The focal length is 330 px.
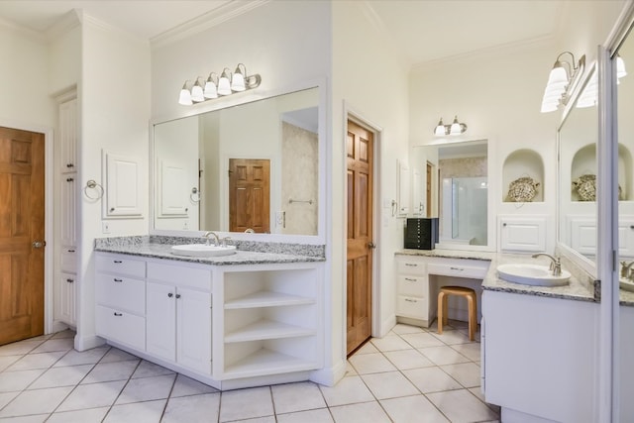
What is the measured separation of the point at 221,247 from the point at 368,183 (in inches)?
55.3

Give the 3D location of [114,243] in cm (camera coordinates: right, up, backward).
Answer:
(-184, -29, -301)

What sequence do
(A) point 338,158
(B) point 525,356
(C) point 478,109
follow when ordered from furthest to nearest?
1. (C) point 478,109
2. (A) point 338,158
3. (B) point 525,356

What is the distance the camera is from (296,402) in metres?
2.06

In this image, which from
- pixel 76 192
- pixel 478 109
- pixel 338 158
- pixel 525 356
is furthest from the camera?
pixel 478 109

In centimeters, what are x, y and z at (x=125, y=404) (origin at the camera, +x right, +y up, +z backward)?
(-118, -119, -203)

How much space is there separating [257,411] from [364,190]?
188 cm

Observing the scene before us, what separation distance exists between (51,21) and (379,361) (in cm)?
406

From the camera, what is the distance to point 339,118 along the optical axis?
7.79ft

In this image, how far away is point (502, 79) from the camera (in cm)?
336

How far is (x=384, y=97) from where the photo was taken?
3.18 meters

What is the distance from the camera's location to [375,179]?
10.1 feet

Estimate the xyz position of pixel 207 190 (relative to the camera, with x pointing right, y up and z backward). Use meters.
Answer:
(-1.00, 0.19, -3.01)

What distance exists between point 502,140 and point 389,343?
2.30m

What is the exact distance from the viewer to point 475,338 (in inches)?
122

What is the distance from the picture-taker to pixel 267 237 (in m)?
2.56

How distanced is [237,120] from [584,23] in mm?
2482

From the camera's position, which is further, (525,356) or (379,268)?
(379,268)

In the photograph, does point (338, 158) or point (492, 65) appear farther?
point (492, 65)

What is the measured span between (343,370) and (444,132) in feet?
8.62

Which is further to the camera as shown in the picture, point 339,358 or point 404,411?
point 339,358

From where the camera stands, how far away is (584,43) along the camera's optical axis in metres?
2.06

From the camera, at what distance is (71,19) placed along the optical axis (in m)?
2.85
